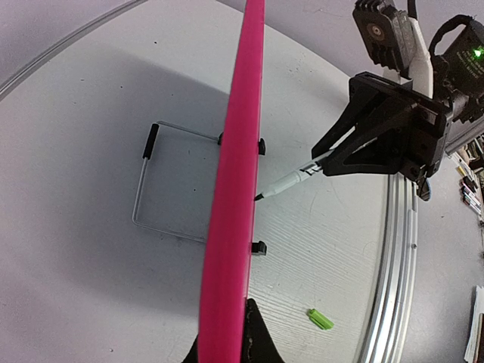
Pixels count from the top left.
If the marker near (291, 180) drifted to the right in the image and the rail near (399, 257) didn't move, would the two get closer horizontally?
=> Yes
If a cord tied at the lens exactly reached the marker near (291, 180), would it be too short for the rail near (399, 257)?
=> Yes
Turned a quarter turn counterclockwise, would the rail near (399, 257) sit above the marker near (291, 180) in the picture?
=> Yes
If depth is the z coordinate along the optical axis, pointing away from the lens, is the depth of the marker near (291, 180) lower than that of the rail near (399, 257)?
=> Yes
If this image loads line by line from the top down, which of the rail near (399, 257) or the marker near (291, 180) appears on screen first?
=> The marker
